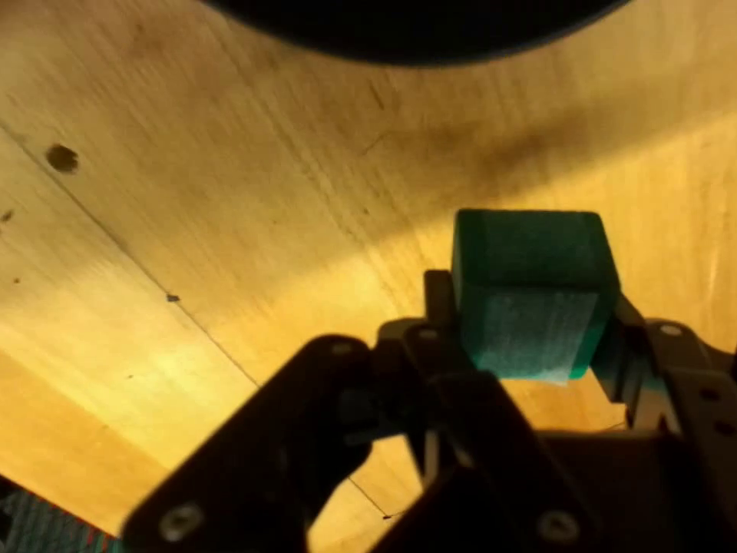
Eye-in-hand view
Is the block at 536,253 located more distant from the camera compared to the point at 361,186?
=> no
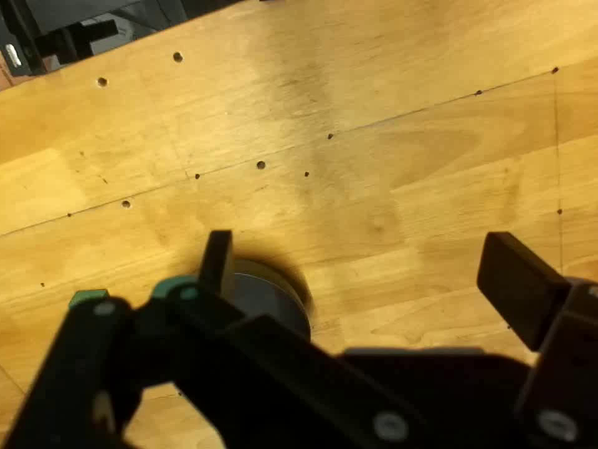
Is the point at 75,420 located more distant from the camera compared to the table at 405,156?
=> no
